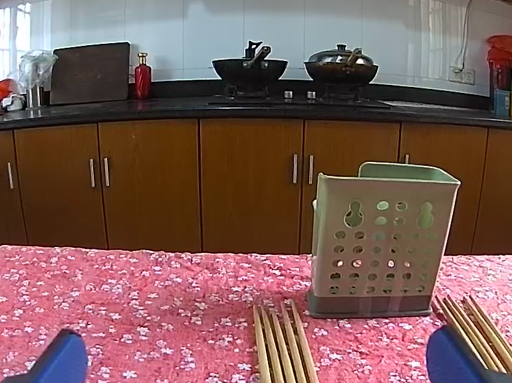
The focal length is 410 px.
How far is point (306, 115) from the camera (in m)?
1.442
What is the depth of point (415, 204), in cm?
35.1
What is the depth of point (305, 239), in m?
1.602
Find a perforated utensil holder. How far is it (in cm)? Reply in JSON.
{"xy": [380, 226], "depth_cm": 36.0}
